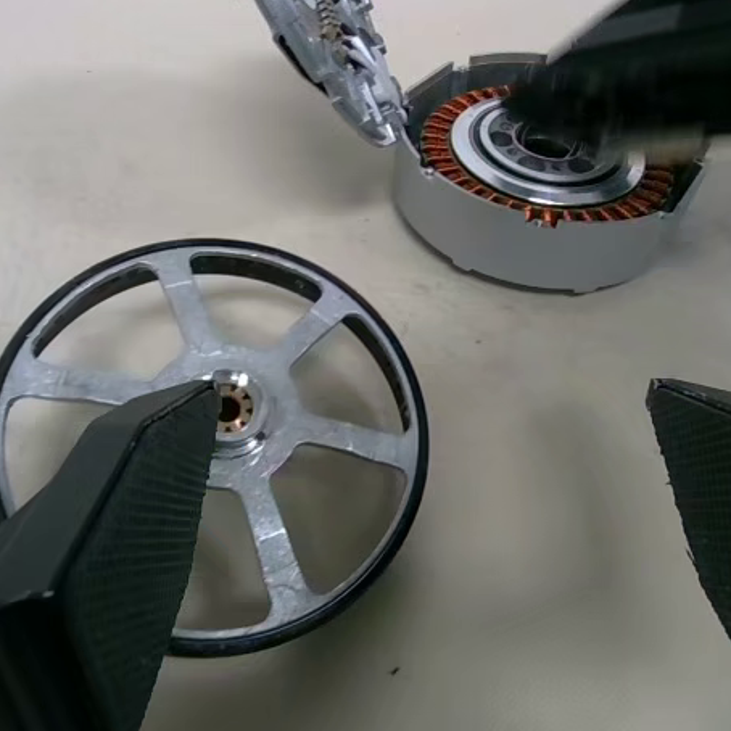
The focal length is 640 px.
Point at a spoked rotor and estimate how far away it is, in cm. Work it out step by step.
Position in the image: (280, 424)
Opposite edges: (41, 308), (387, 562)
Apparent size = √((387 − 41)² + (562 − 308)²) = 429 px
Physical size ≈ 7.9 cm
Distance = focal length × physical size / apparent size = 640 × 7.9 / 429 = 11.8 cm
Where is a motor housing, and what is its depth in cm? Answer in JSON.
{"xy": [545, 200], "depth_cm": 17.0}
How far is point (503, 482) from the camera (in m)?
0.133
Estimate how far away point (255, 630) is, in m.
0.099
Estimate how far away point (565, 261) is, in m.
0.165
